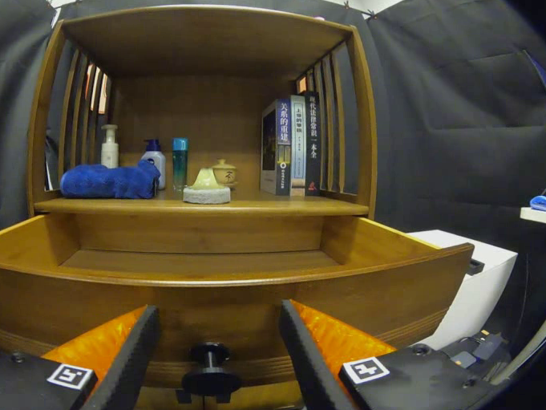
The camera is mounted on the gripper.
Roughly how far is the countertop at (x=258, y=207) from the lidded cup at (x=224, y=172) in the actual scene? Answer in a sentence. The estimated distance from the lidded cup at (x=224, y=172) to the countertop at (x=258, y=207) is 11.9 in.
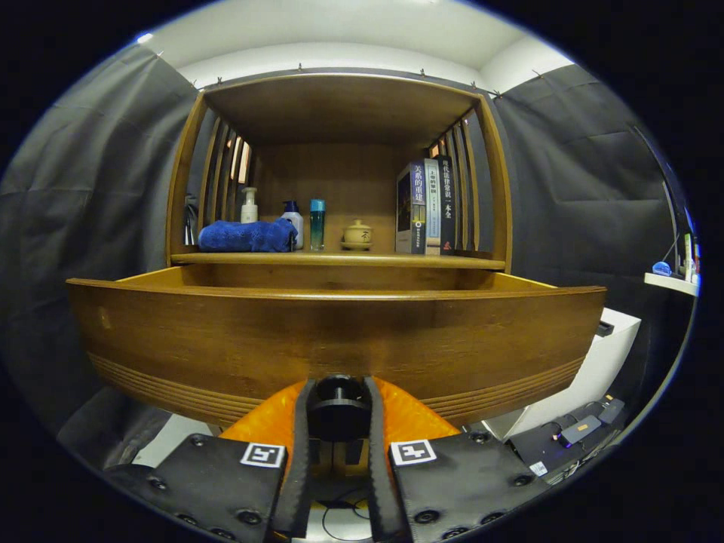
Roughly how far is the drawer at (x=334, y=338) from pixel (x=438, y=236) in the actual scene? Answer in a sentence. The estimated distance from pixel (x=438, y=236) to the drawer at (x=334, y=338) is 18.2 in.
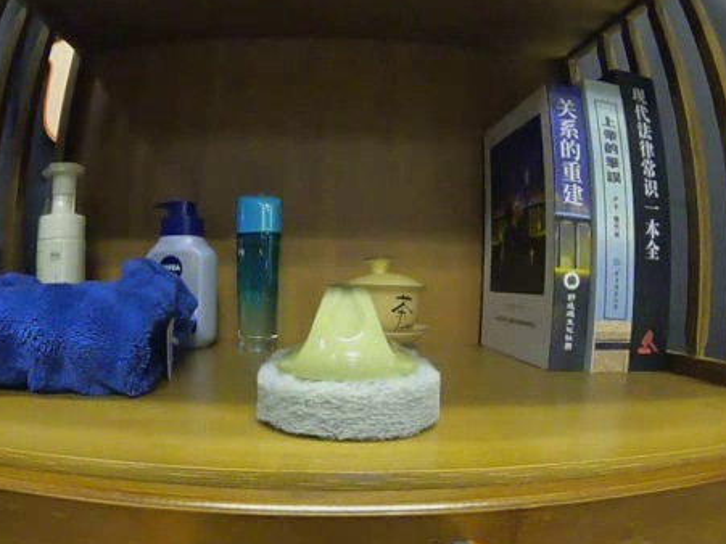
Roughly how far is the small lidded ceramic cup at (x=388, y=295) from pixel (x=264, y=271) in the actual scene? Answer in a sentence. The estimated distance from pixel (x=264, y=271) to the small lidded ceramic cup at (x=388, y=295) is 4.5 in.
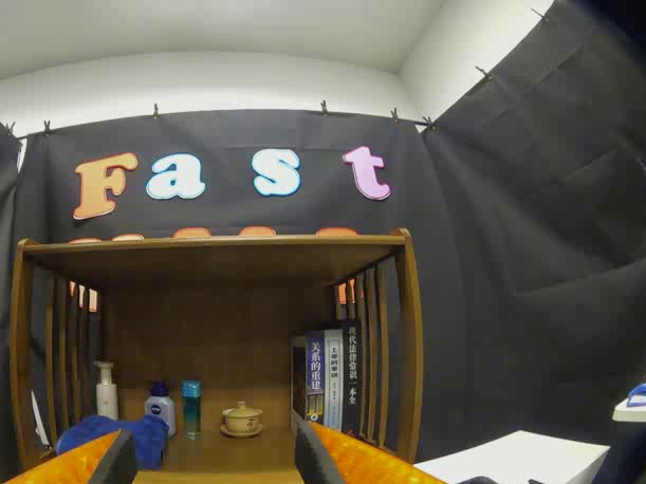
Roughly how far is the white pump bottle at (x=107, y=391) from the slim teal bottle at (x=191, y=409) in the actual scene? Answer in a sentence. The estimated distance from the slim teal bottle at (x=191, y=409) to the white pump bottle at (x=107, y=391) is 7.5 in.
